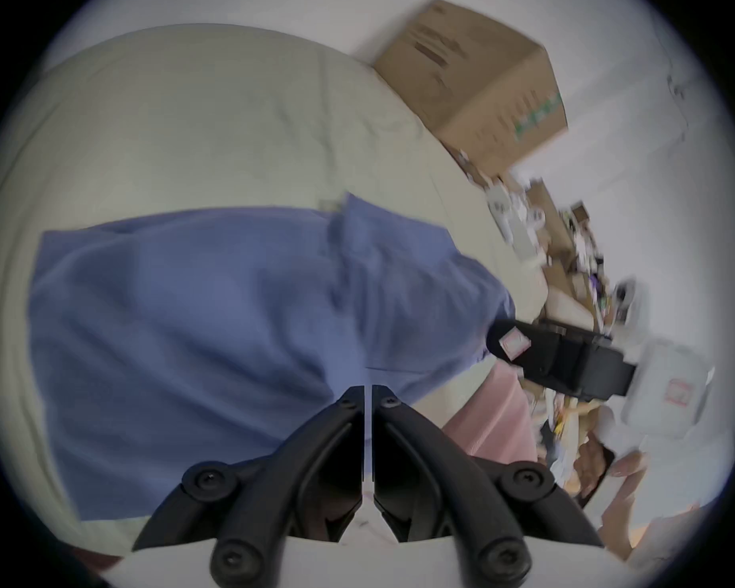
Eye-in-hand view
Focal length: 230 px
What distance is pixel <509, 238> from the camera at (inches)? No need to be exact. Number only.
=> 22
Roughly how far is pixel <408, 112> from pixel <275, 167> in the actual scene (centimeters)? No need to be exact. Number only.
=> 58
